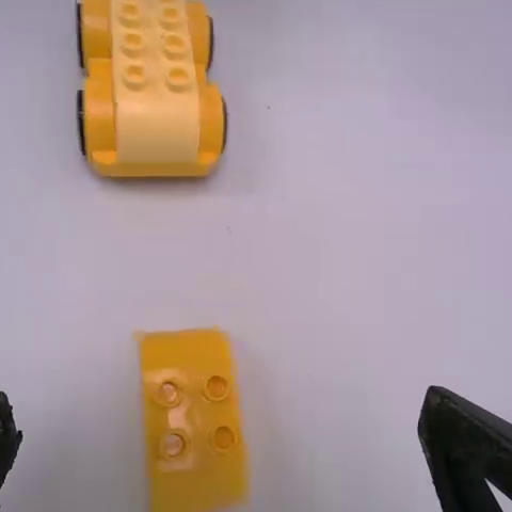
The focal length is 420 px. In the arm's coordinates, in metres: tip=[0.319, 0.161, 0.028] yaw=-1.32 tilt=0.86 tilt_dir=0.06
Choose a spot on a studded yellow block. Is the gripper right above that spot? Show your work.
Studded yellow block: pixel (194, 422)
Spot straight below the gripper: (190, 418)
Error right in the picture ≈ 0.001 m
Error up in the picture ≈ -0.001 m
Picture right, in the arm's axes = (cos(yaw), sin(yaw)) = (cos(-1.32), sin(-1.32)) = (0.248, -0.969)
Picture up, in the arm's axes = (-sin(yaw), cos(yaw)) = (0.969, 0.248)
Move = error right * picture right + error up * picture up = 0.001 * (0.248, -0.969) + (-0.001) * (0.969, 0.248) = (-0.001, -0.001) m
Target = tip + move = (0.319, 0.161) + (-0.001, -0.001) = (0.318, 0.160) m
Distance to move = sqrt((-0.001)^2 + (-0.001)^2) = 0.001 m
Lined up (within 0.02 m)? 0.001 < 0.02, so yes
